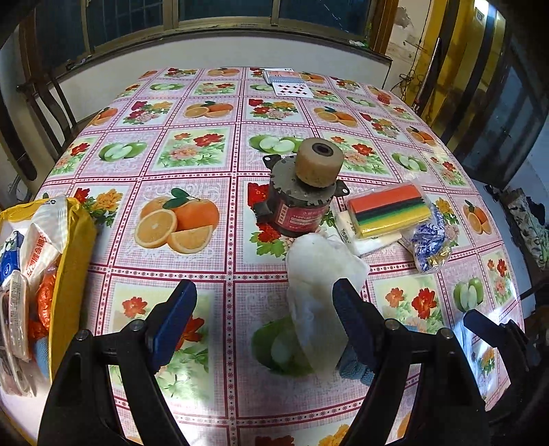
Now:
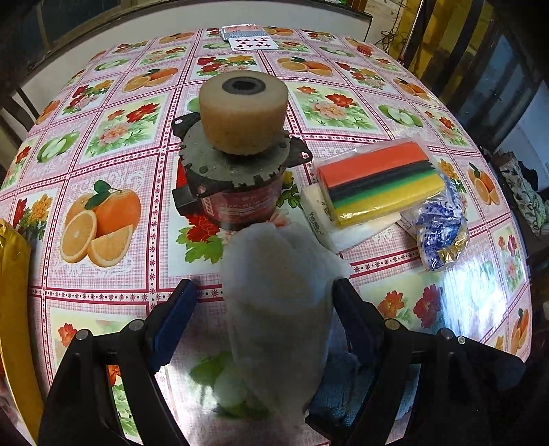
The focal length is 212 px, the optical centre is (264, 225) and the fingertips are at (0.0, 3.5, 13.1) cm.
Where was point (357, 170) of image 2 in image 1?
[374, 202]
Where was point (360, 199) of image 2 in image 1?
[375, 220]
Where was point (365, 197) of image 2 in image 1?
[379, 219]
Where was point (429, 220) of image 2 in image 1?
[420, 237]
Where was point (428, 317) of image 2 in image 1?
[423, 311]
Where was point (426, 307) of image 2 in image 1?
[421, 303]
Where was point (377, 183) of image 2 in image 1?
[387, 210]
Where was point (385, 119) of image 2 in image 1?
[396, 166]
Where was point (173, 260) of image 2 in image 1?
[247, 253]
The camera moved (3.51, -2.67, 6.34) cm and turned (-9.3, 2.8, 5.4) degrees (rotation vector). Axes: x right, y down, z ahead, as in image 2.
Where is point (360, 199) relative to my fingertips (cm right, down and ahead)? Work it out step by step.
In image 1: (375, 220)
Lens distortion: large, but it mostly cancels out here
Without the rotation = (375, 220) rotated by (9.3, -2.8, -5.4) degrees = (362, 176)
Disparity in y = 176 - 199 = -23 px
Pixels from centre = 176 - 225 = -49 px
Depth = (focal length * move down - pixels from centre * move ahead) / disparity = (212 * (-2.67) - (-49) * 6.34) / (-23) = (-566.04 - (-310.66)) / (-23) = -255.38 / (-23) = 11.1 cm
Right of the camera ≈ 5.5 cm
Down from the camera ≈ -1.4 cm
Offset = (right, down, depth) - fingertips = (5.5, -1.4, 11.1) - (0.0, 3.5, 13.1) = (5.5, -4.9, -2.0) cm
Is that point where the fingertips would close? no
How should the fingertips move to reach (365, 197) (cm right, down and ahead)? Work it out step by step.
In image 1: (379, 219)
Lens distortion: large, but it mostly cancels out here
Without the rotation = (379, 219) rotated by (9.3, -2.8, -5.4) degrees = (366, 174)
Disparity in y = 174 - 197 = -23 px
Pixels from centre = 174 - 225 = -51 px
Depth = (focal length * move down - pixels from centre * move ahead) / disparity = (212 * (-2.67) - (-51) * 6.34) / (-23) = (-566.04 - (-323.34)) / (-23) = -242.7 / (-23) = 10.6 cm
Right of the camera ≈ 5.6 cm
Down from the camera ≈ -1.5 cm
Offset = (right, down, depth) - fingertips = (5.6, -1.5, 10.6) - (0.0, 3.5, 13.1) = (5.6, -5.0, -2.5) cm
Is that point where the fingertips would close? no
